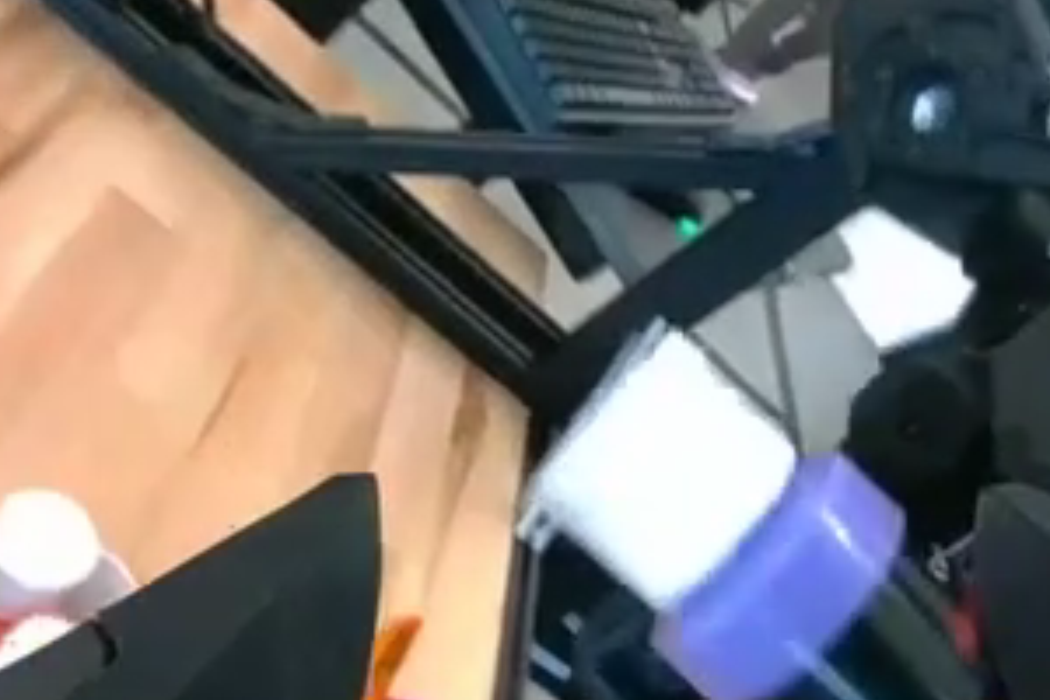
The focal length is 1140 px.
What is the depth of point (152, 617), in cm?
7.5
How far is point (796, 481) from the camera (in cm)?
14.1
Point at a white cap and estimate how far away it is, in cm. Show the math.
Position in the image: (659, 481)
Opposite edges: (594, 555), (735, 385)
Apparent size = sqrt((735 - 594)^2 + (555 - 385)^2) = 221 px
Real size: about 2.8 cm
Depth = focal length * real size / apparent size = 1140 * 2.8 / 221 = 14.4 cm
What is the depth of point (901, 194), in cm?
28.4
